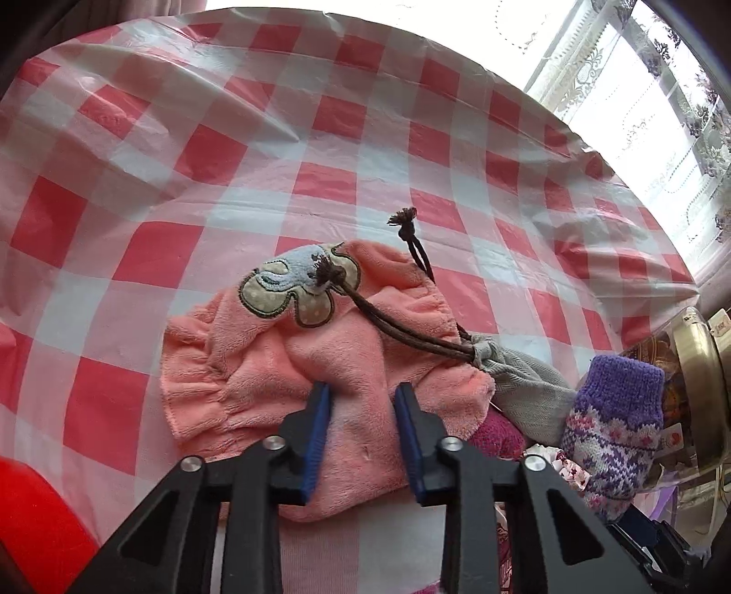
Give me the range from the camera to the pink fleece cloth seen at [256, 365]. About 11.6 cm.
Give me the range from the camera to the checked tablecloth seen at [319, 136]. About 25.7 cm.
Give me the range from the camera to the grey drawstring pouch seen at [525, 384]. About 14.3 cm.
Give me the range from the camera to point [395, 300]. About 14.6 cm.
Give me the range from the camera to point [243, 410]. About 10.6 cm.
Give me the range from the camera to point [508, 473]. About 6.5 cm.
